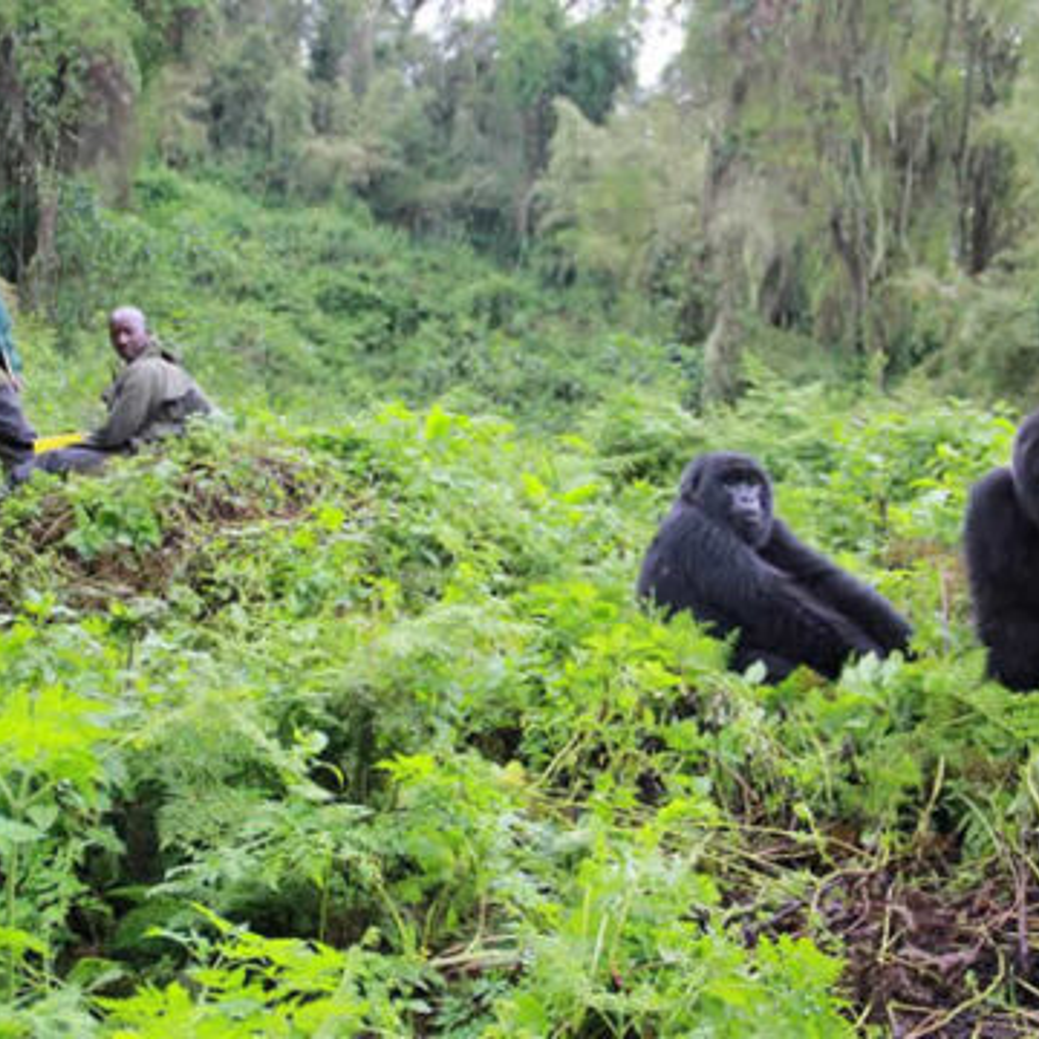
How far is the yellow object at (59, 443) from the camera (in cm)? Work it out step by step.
Endpoints: (32, 446), (85, 438)
Physical size: about 25.7 cm
Size in pixels = sqrt((85 - 32)^2 + (446 - 438)^2) = 54 px
Focal length: about 1400 px
Distance from the camera = focal length * physical size / size in pixels = 1400 * 25.7 / 54 = 666.3 cm
